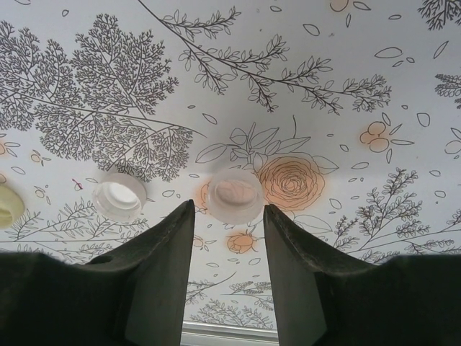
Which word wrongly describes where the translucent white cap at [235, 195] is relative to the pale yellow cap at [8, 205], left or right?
Left
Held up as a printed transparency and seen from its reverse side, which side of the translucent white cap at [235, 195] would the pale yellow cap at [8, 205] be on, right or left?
Right
